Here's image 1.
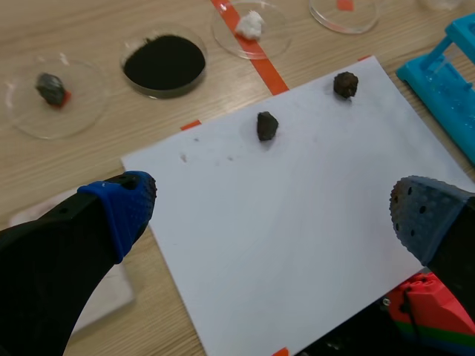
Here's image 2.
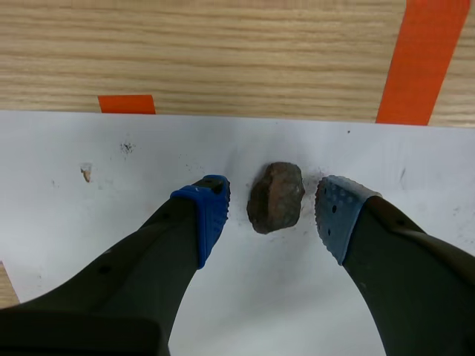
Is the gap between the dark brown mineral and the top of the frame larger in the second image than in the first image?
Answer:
yes
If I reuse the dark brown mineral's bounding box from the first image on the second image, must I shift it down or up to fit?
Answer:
down
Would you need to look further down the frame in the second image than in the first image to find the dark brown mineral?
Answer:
yes
